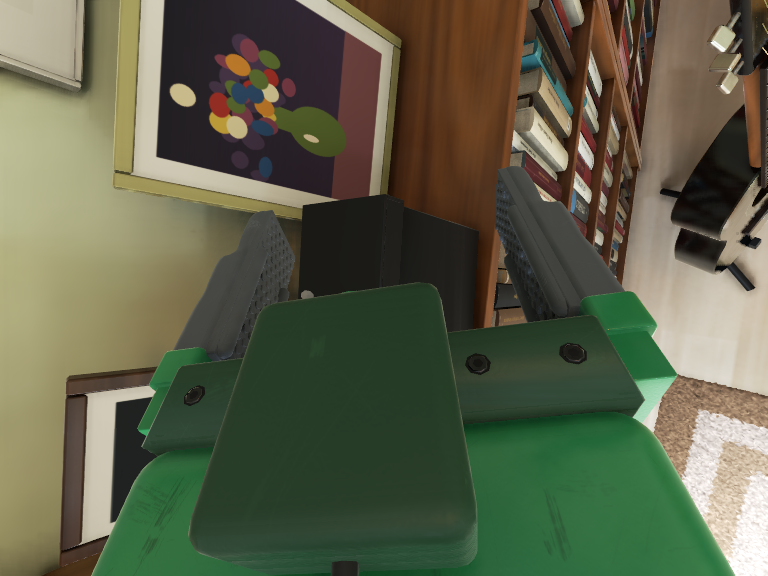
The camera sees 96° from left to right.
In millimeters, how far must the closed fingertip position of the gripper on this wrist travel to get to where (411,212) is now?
112

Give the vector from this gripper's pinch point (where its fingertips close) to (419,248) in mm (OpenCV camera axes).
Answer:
(27, 0, 119)

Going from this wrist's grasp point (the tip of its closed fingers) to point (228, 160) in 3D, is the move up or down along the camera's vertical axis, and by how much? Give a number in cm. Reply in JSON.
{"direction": "up", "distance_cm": 8.1}

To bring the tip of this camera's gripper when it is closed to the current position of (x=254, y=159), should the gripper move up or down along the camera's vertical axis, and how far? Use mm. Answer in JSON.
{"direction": "up", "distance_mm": 87}

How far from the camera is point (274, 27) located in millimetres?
320

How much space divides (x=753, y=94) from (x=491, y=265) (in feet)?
1.561

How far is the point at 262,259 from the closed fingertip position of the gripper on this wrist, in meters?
0.057

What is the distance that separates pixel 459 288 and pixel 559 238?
0.228 meters

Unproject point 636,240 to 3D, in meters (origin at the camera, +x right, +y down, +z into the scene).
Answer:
(0.937, -0.176, 1.291)

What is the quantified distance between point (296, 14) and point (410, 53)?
141mm

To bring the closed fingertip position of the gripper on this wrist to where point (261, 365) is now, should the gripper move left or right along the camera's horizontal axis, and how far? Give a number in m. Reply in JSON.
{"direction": "left", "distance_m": 0.019}

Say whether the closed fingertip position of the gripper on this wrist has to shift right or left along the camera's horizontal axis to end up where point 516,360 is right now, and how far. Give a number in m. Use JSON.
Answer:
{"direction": "right", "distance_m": 0.025}

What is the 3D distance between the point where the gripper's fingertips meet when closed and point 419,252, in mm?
122

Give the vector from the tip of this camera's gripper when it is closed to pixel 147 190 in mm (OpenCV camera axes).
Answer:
(-184, -44, 114)

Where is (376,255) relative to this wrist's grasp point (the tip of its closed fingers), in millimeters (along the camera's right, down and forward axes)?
(-6, 9, 83)

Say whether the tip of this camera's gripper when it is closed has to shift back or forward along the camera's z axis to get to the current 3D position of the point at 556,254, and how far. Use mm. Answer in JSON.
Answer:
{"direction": "back", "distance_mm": 57}

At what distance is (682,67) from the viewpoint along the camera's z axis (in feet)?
3.982

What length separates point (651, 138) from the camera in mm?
1266

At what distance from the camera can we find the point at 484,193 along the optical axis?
1.154ft

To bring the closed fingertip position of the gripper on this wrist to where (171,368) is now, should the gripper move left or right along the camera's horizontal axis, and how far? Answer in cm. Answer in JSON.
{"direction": "left", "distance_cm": 5.8}
